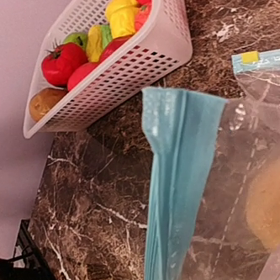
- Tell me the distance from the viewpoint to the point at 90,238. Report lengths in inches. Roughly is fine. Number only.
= 17
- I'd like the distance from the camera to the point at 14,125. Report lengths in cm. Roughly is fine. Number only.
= 63
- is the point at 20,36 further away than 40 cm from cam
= Yes.
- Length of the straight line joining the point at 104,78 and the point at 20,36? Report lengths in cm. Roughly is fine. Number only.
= 38
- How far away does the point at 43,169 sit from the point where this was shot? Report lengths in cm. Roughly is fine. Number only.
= 69
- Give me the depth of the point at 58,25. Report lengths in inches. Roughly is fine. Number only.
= 22
